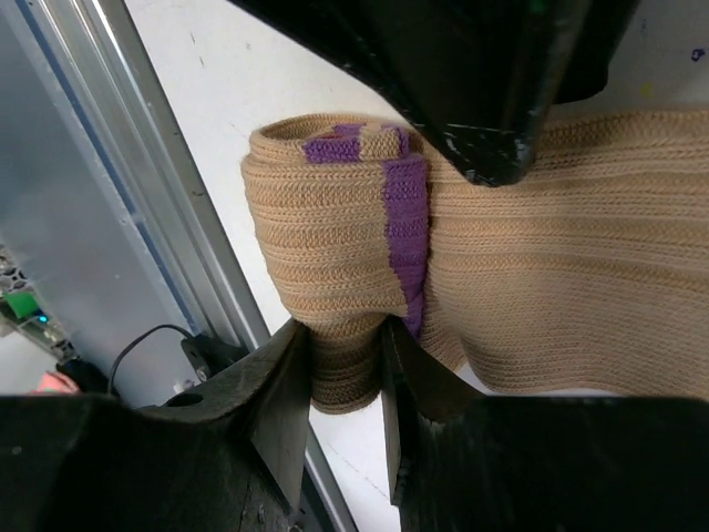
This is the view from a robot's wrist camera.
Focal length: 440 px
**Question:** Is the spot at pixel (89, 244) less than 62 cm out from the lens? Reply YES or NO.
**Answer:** YES.

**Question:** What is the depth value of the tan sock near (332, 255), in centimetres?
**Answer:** I'd estimate 10.7 cm.

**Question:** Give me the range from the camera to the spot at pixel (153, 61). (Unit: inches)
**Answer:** It's about 6.7 in away.

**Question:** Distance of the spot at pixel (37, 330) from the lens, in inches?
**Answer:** Looks like 25.4 in.

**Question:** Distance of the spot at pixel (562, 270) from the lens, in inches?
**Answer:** Depth: 3.9 in.

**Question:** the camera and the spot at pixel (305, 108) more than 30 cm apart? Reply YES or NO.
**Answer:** NO.

